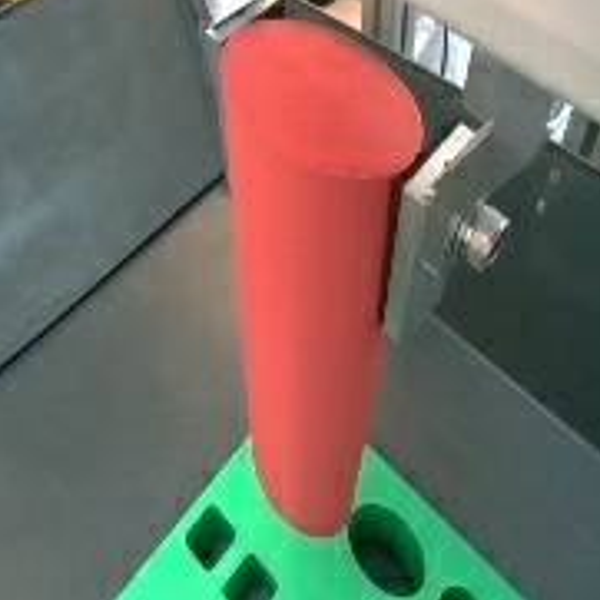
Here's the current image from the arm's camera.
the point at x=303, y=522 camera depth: 19.9 centimetres.
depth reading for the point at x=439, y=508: 39.3 centimetres.
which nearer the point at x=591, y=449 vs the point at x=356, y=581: The point at x=356, y=581.
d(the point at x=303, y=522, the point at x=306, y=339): 8.4 centimetres.
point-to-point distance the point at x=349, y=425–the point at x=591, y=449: 33.5 centimetres.
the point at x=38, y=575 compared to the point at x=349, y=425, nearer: The point at x=349, y=425.
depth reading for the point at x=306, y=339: 13.7 centimetres.
